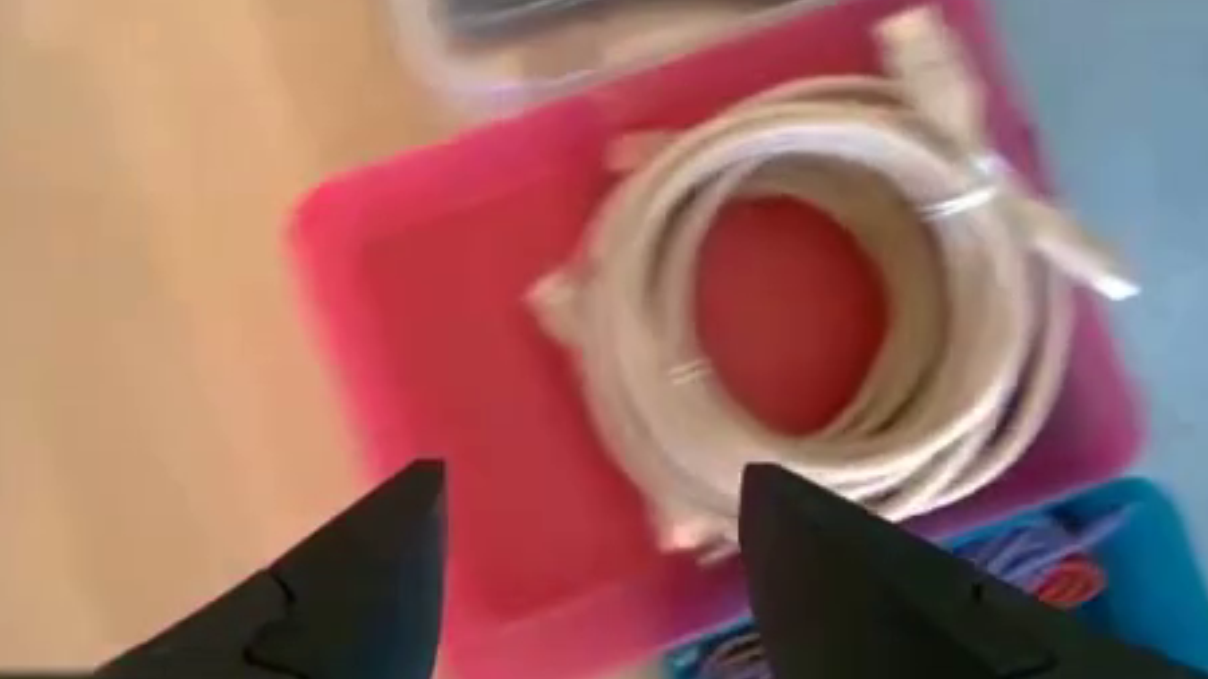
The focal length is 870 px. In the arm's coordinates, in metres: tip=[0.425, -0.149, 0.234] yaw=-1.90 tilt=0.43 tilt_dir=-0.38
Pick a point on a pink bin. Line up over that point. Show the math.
Pink bin: pixel (430, 234)
Going straight down, the gripper lands at: (531, 436)
Error right in the image ≈ -0.041 m
Error up in the image ≈ 0.081 m
Image right, in the arm's axes = (cos(yaw), sin(yaw)) = (cos(-1.90), sin(-1.90)) = (-0.323, -0.946)
Image up, in the arm's axes = (-sin(yaw), cos(yaw)) = (0.946, -0.323)
Move = error right × image right + error up × image up = -0.041 × (-0.323, -0.946) + 0.081 × (0.946, -0.323) = (0.090, 0.013) m
Goal = tip + move = (0.425, -0.149) + (0.090, 0.013) = (0.515, -0.136) m
Length of the move = √(0.090² + 0.013²) = 0.091 m
Lined up already (within 0.02 m)? 0.091 ≥ 0.02, so no
